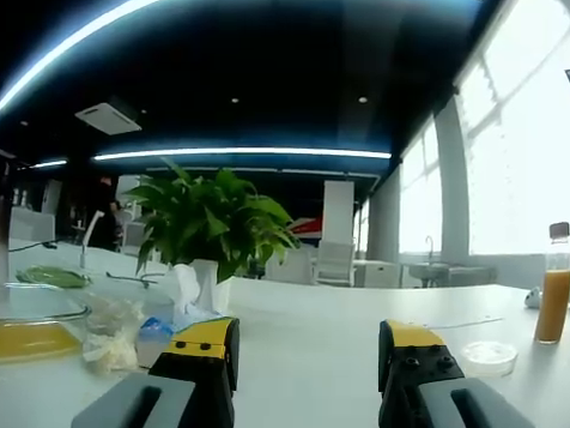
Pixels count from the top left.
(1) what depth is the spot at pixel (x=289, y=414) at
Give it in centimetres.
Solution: 19.1 cm
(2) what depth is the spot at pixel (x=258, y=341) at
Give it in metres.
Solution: 0.395 m
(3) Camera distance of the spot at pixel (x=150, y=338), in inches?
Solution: 9.2 in
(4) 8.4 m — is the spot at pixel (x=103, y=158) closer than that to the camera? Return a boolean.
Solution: true
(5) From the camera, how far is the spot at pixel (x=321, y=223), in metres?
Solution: 5.507 m
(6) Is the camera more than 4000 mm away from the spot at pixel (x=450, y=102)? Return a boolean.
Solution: false
